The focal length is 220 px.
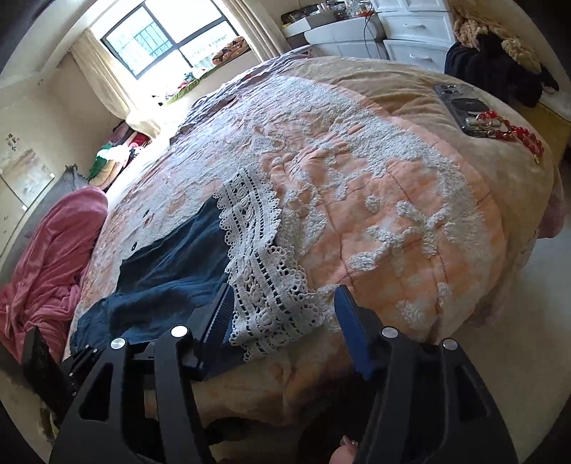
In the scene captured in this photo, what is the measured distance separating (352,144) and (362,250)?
0.15 metres

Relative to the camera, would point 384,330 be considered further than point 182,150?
No

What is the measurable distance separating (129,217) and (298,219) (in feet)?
2.14

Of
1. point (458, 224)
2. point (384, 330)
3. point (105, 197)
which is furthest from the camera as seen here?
point (105, 197)

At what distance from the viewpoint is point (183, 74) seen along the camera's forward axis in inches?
85.81

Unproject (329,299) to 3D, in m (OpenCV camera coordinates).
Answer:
(0.032, 0.046, 0.147)

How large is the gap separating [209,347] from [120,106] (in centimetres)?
316.4

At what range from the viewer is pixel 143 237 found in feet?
1.31

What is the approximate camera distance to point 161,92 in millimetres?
2285

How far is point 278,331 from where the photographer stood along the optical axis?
13.9 centimetres

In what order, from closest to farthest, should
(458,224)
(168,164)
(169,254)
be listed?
(458,224) → (169,254) → (168,164)

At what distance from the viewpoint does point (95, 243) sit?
2.561ft

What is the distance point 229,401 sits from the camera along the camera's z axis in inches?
6.16

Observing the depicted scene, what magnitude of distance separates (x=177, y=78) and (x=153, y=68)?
2.012 ft

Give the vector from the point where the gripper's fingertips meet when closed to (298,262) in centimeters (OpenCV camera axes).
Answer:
(1.0, -1.4, 4.3)

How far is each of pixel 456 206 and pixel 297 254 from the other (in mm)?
138

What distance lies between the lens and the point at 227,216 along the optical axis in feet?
0.75

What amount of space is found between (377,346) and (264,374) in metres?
0.12

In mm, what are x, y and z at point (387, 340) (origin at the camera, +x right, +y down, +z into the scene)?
(38, 39, 67)

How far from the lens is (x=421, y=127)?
0.20 metres

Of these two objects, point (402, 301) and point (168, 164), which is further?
point (168, 164)

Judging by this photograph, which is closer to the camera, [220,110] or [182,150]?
[182,150]

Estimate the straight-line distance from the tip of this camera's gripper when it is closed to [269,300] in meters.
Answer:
0.02

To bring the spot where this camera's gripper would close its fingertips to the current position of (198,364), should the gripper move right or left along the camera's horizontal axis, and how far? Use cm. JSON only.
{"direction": "left", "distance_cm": 3.0}

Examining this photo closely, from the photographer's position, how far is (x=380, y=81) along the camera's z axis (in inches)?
11.51

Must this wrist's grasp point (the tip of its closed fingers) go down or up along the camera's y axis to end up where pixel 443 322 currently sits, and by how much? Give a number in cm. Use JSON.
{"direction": "down", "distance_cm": 2.8}

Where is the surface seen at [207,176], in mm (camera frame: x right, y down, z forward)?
(-149, -112, 396)
